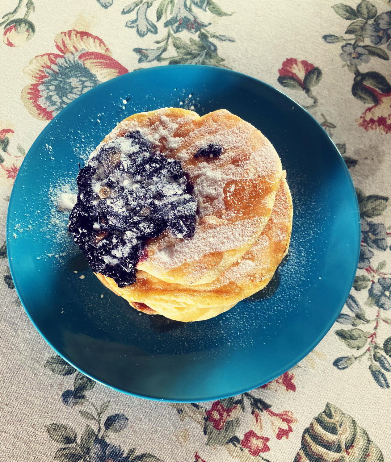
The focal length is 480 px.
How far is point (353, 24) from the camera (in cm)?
44.2
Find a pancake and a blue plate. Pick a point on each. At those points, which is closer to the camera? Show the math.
Pancake: pixel (225, 282), depth ≈ 33.4 cm
Blue plate: pixel (162, 339), depth ≈ 38.0 cm
Compare the depths: 33.4 < 38.0
Closer: pancake
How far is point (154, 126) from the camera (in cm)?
35.4
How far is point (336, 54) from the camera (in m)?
0.438
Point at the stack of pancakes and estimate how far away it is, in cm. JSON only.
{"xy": [221, 216], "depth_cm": 32.8}
